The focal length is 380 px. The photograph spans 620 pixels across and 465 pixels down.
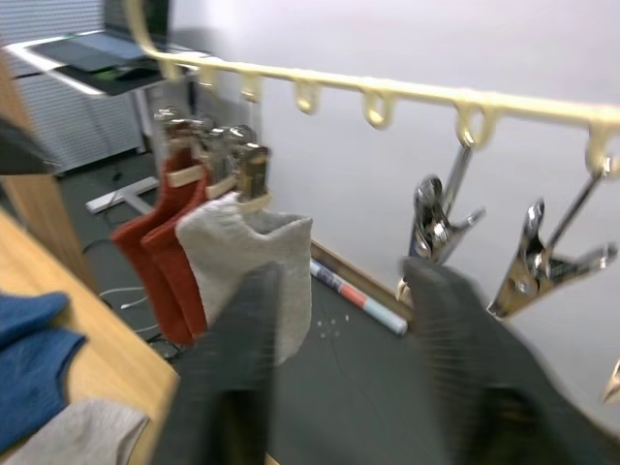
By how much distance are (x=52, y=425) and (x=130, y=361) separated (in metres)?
0.07

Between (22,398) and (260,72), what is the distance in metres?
0.31

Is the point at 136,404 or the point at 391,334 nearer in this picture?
the point at 136,404

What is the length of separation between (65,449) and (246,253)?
202mm

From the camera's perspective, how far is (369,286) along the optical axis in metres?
1.23

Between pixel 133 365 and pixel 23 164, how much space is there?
0.24 metres

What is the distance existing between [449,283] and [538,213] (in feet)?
0.47

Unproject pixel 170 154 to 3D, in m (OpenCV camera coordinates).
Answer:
(-0.093, -0.050, 0.248)

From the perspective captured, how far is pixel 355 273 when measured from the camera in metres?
1.25

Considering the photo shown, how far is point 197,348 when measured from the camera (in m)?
0.07

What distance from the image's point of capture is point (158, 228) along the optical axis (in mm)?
261

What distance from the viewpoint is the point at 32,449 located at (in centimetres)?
26.8

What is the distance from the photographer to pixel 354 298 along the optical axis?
121.5 cm

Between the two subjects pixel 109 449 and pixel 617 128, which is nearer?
pixel 617 128

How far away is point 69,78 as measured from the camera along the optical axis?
3.087 ft

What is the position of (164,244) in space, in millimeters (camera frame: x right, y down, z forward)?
(-100, 10, 256)

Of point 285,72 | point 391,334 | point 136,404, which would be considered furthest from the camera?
point 391,334

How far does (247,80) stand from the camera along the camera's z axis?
10.09 inches

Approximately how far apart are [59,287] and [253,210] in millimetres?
285

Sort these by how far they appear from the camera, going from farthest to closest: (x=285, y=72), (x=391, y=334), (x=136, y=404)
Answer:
1. (x=391, y=334)
2. (x=136, y=404)
3. (x=285, y=72)

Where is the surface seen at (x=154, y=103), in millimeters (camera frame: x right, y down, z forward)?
(-440, -359, 1051)

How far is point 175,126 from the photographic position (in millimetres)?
236

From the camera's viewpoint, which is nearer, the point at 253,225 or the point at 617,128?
the point at 617,128
